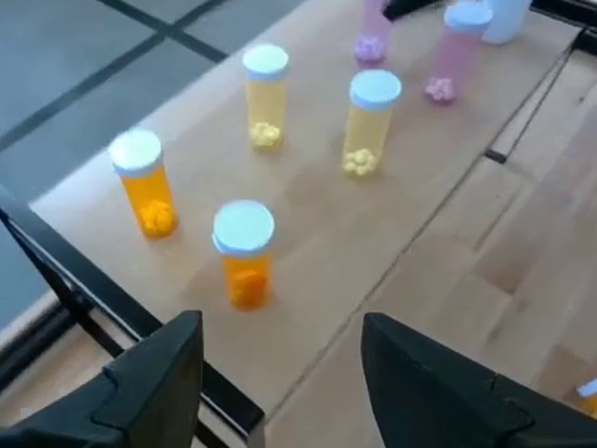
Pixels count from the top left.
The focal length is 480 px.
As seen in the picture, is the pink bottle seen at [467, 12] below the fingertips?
No.
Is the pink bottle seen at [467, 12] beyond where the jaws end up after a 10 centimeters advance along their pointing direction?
Yes
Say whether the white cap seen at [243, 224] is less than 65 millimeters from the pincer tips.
No
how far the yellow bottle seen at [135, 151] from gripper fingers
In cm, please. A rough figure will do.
It measures 15 centimeters.
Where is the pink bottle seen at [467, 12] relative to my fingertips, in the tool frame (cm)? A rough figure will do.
Move 12 centimeters right, 9 centimeters up and 22 centimeters forward.
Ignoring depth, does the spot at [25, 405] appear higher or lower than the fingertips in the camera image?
In the camera image, the spot at [25, 405] appears lower than the fingertips.
